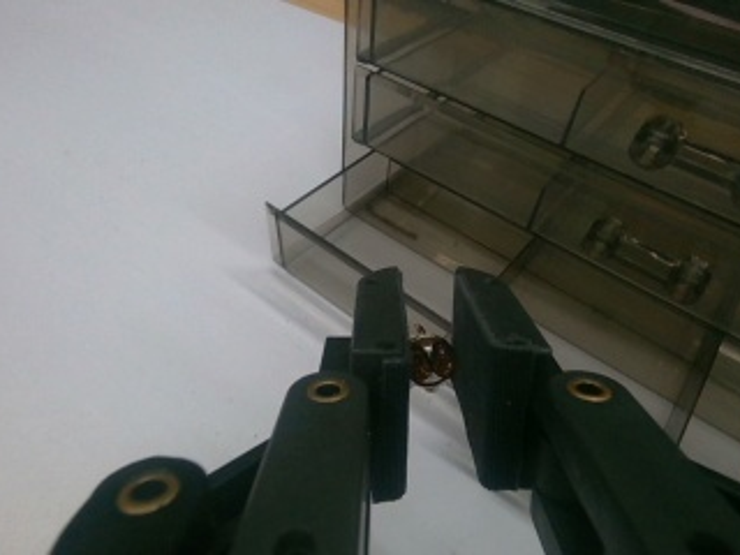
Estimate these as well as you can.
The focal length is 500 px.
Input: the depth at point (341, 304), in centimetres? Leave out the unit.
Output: 18.8
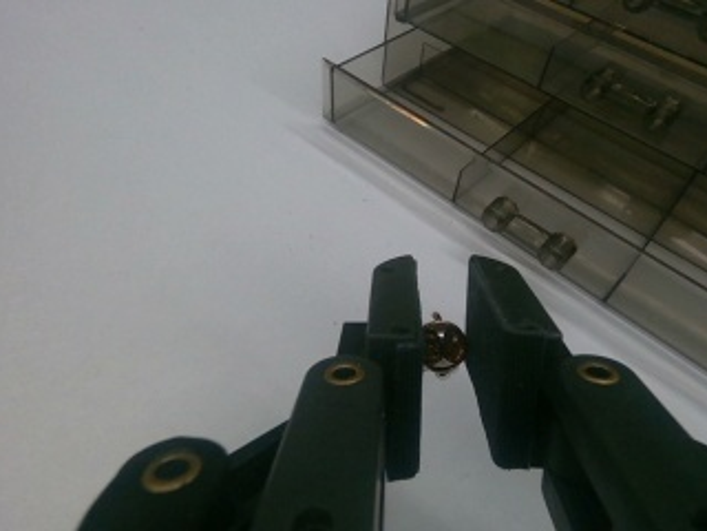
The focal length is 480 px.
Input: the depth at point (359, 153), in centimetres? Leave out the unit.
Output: 22.2
